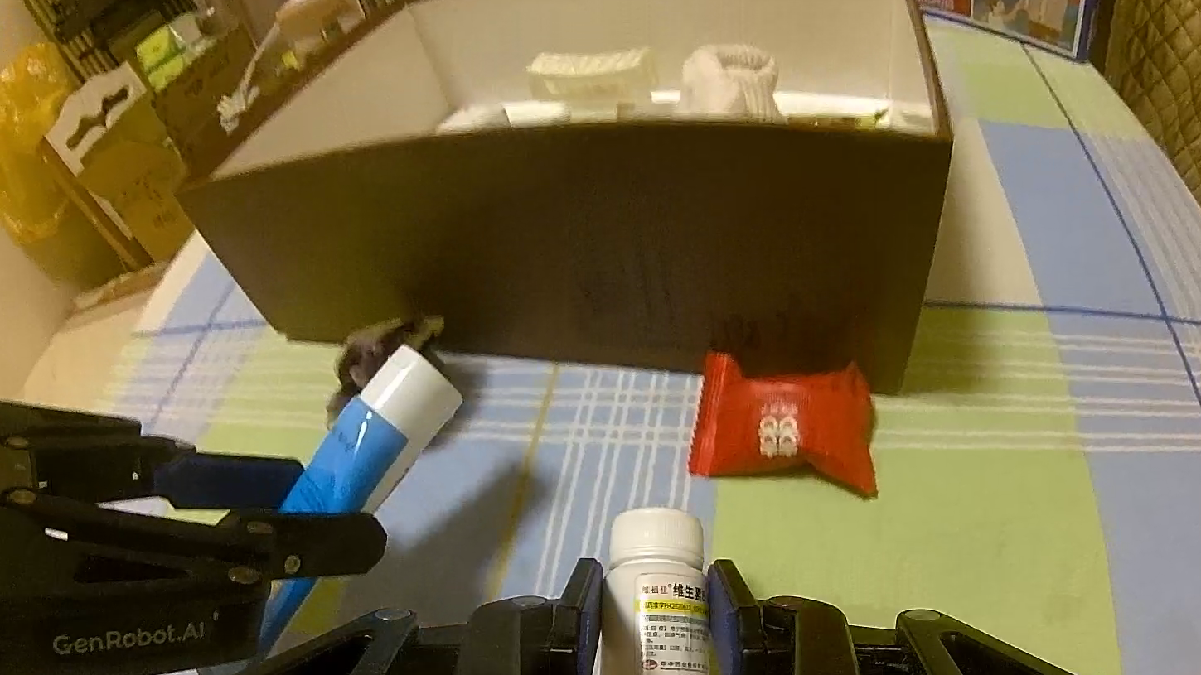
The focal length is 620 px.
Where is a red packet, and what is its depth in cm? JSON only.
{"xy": [773, 423], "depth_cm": 21.1}
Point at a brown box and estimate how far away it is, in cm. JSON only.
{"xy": [654, 240], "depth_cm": 19.6}
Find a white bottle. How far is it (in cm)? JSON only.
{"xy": [654, 599], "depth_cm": 13.0}
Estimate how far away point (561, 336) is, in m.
0.256
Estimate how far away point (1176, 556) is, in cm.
17.0
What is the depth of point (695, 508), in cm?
22.3
